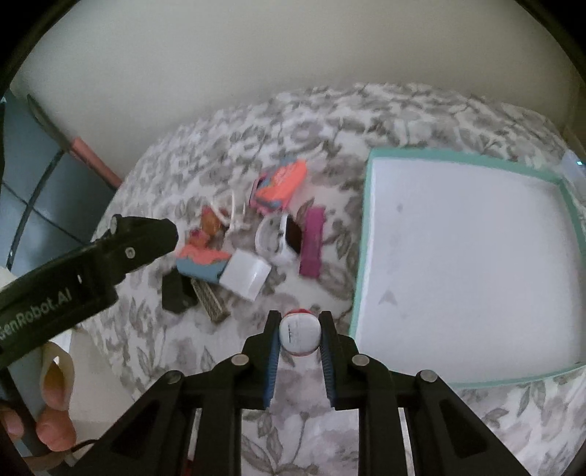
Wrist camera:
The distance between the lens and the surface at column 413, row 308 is 17.8 centimeters.
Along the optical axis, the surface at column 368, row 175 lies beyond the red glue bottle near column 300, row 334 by 11.4 centimeters.
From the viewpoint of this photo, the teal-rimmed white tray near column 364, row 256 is 19.2 centimeters away.
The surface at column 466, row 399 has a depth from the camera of 12.4 centimeters.
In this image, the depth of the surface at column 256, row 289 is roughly 23.0 centimeters.
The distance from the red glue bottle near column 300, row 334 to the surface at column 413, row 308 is 12.6 centimeters.
